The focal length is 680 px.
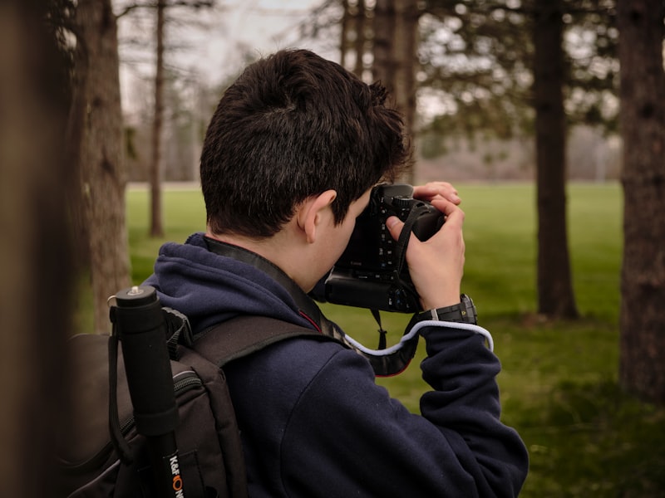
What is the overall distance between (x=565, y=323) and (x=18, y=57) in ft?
28.2

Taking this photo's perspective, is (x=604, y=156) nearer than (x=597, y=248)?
No

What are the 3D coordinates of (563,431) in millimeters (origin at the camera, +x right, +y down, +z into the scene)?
(1465, 1159, 4316)

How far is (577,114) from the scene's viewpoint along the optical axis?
34.7 ft

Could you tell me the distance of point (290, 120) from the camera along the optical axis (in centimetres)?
140

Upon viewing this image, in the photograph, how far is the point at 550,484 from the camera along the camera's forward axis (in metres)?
3.64

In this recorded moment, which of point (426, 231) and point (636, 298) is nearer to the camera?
point (426, 231)

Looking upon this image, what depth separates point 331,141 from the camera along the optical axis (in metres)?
1.42

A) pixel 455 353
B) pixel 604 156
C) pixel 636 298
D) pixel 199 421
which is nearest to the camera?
pixel 199 421

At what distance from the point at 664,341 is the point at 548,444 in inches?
45.3

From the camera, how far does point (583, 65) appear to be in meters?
9.30

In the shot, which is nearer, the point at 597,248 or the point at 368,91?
the point at 368,91

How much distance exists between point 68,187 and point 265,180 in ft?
2.91

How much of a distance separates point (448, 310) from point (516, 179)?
71.0 metres

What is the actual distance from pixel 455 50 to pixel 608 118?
2825 millimetres

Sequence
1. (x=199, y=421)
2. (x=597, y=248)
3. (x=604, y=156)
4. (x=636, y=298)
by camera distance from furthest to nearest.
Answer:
(x=604, y=156) → (x=597, y=248) → (x=636, y=298) → (x=199, y=421)

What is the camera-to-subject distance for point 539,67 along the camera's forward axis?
27.4 feet

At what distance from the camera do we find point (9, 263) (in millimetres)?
476

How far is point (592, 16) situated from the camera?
30.2ft

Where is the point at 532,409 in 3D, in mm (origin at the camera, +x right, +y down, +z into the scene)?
(1396, 1123, 4746)

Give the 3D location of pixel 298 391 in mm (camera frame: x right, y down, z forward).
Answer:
(-63, 261, 1245)

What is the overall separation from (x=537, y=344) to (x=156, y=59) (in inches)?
400

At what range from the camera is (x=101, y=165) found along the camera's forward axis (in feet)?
14.6
